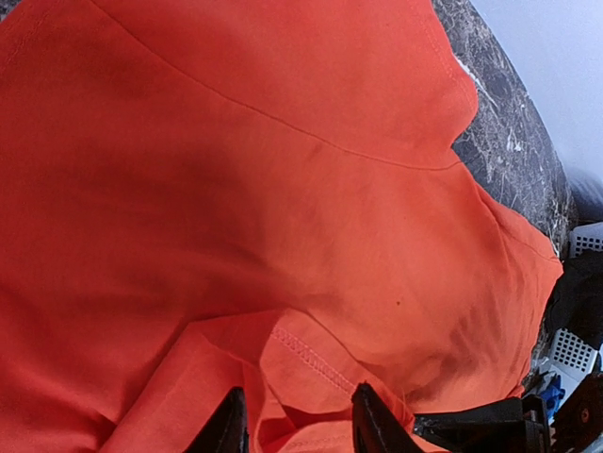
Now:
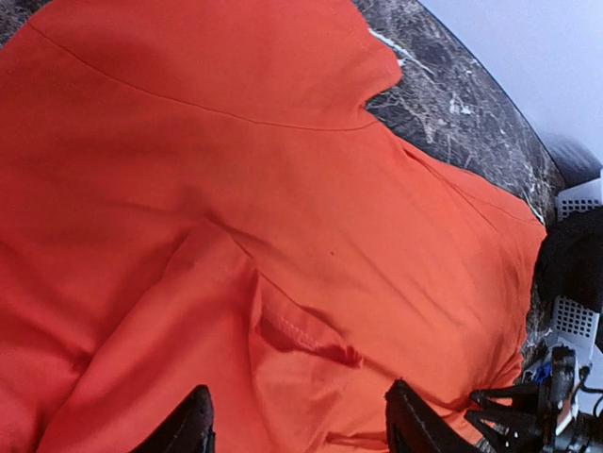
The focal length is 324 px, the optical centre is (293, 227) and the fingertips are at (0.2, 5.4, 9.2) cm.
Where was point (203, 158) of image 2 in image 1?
[285, 191]
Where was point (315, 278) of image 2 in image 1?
[378, 330]
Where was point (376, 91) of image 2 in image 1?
[461, 129]
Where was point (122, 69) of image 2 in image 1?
[196, 61]
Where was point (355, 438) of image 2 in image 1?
out of view
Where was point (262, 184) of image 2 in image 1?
[344, 227]
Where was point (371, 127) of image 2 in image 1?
[454, 168]
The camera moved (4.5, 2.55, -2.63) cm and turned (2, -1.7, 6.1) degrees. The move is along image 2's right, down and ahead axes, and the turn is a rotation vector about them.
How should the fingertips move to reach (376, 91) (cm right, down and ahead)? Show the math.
In image 1: (461, 129)
Lens distortion: too large to triangulate
Depth ≈ 20.4 cm
Right of the camera ≈ 5.7 cm
Down from the camera ≈ -9.4 cm
Offset = (right, down, depth) − fingertips = (5.7, -9.4, 20.4) − (0.2, 5.4, 9.2) = (5.5, -14.8, 11.2) cm
Is that point where the fingertips would close? no
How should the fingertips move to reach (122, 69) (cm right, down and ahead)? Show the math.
In image 1: (196, 61)
Lens distortion: too large to triangulate
Depth ≈ 13.0 cm
Right of the camera ≈ -8.3 cm
Down from the camera ≈ -7.7 cm
Offset = (right, down, depth) − fingertips = (-8.3, -7.7, 13.0) − (0.2, 5.4, 9.2) = (-8.5, -13.1, 3.8) cm
Is that point where the fingertips would close? no
